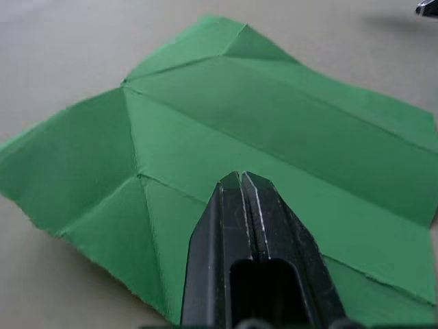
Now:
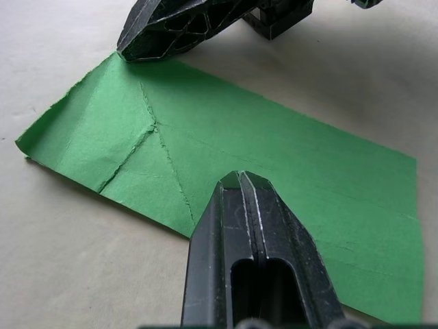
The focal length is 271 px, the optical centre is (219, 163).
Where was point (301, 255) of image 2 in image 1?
on the gripper
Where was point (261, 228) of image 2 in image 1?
on the gripper
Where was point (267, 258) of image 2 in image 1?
on the gripper
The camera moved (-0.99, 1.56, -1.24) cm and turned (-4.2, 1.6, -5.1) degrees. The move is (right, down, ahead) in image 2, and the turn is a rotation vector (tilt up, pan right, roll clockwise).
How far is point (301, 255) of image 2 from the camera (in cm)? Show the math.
Match in image 1: it moves with the camera, so can't triangulate
Depth by eye: about 6.0 cm
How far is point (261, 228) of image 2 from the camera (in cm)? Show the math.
Match in image 1: it moves with the camera, so can't triangulate
Depth by eye: about 6.3 cm
